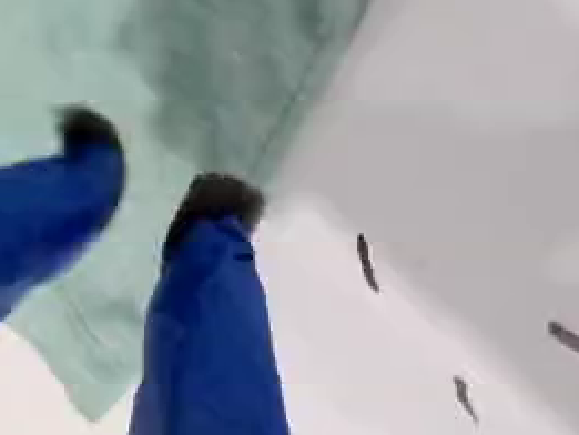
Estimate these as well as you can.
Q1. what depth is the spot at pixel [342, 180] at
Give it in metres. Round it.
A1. 0.23 m

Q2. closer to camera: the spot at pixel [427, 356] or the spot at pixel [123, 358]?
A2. the spot at pixel [427, 356]

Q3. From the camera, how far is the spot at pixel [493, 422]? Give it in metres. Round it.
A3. 0.24 m

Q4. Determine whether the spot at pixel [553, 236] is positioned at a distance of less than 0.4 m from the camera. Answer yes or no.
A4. yes

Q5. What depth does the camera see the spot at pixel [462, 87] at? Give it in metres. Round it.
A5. 0.21 m

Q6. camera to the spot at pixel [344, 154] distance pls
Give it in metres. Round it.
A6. 0.23 m

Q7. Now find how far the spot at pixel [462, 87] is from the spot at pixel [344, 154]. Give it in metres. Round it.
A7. 0.03 m

